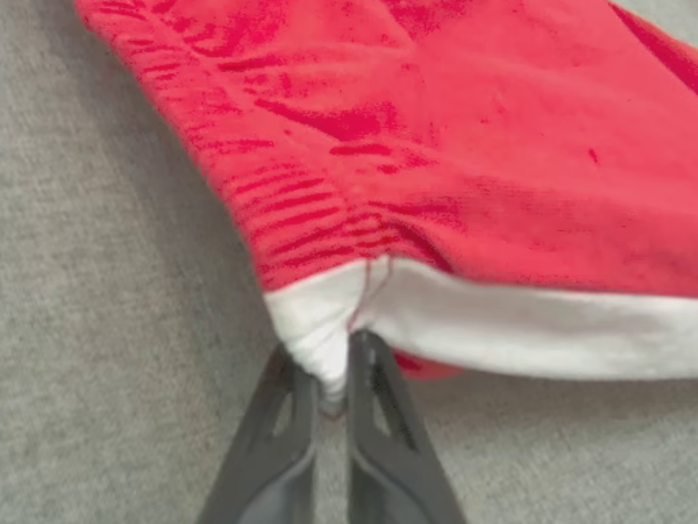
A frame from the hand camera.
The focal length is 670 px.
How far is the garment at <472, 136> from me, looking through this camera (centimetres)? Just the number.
18.7
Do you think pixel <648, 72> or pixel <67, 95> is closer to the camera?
pixel <67, 95>
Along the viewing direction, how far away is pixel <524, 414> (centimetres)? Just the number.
15.2
